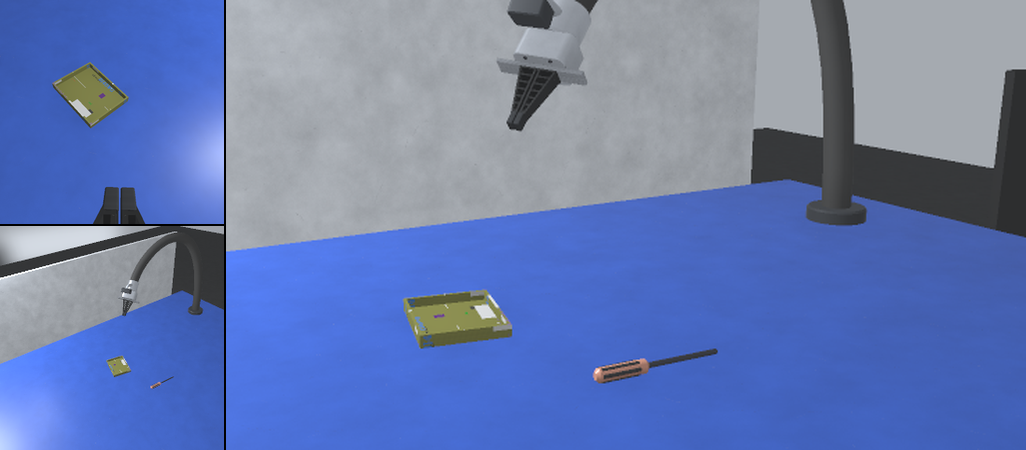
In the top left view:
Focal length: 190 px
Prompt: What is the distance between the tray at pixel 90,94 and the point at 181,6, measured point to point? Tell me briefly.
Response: Looks like 39.9 cm.

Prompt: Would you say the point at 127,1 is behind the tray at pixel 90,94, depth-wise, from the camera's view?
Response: Yep

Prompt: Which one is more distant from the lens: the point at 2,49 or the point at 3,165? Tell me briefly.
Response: The point at 2,49 is further away.

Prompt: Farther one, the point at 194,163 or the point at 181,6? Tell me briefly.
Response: The point at 181,6 lies farther out.

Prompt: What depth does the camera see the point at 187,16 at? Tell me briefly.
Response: The point at 187,16 sits about 51.0 cm away.

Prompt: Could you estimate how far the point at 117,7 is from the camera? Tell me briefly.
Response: 50.9 cm.

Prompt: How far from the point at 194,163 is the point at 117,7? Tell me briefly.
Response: Approximately 43.4 cm.

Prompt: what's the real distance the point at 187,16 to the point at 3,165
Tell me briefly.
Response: My estimate is 54.2 cm.

